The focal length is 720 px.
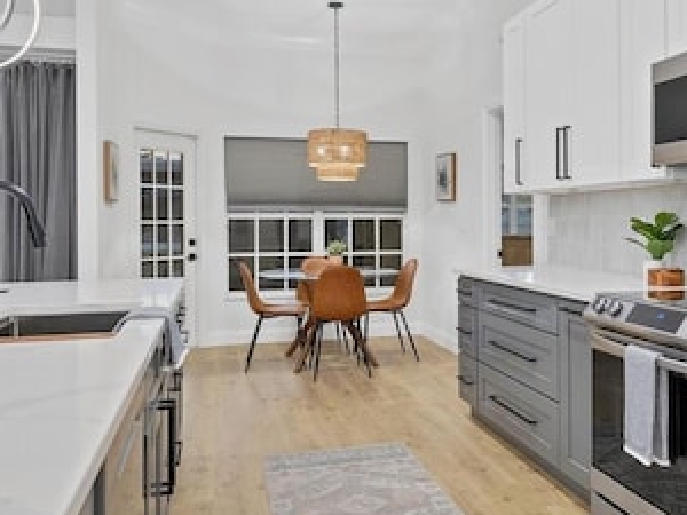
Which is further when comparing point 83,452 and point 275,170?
point 275,170

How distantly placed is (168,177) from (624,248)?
4.20 meters

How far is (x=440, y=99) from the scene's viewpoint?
6576mm

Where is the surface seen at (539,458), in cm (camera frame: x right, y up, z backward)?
(92, -94, -334)

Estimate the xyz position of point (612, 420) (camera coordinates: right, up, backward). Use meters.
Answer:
(0.97, -0.58, -2.54)

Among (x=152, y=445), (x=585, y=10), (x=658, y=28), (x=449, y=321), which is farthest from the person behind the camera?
(x=449, y=321)

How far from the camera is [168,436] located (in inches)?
101

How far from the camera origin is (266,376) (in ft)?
18.0

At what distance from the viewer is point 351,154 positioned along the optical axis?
18.3 feet

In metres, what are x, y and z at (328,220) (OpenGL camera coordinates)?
(-0.13, 0.37, -7.08)

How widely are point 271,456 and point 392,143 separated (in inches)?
162

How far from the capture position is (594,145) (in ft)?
10.7

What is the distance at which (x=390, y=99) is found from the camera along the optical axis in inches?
279

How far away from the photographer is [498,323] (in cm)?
364

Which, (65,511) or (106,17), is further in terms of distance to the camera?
(106,17)

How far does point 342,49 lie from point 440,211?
72.9 inches

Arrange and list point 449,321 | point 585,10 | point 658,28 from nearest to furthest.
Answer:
point 658,28, point 585,10, point 449,321

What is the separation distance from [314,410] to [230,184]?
288 centimetres

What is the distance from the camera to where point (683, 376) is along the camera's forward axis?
2.11 m

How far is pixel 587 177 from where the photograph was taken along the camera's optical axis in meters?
3.31

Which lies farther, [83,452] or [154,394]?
[154,394]

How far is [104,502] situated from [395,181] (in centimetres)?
609

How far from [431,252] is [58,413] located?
5.84 meters
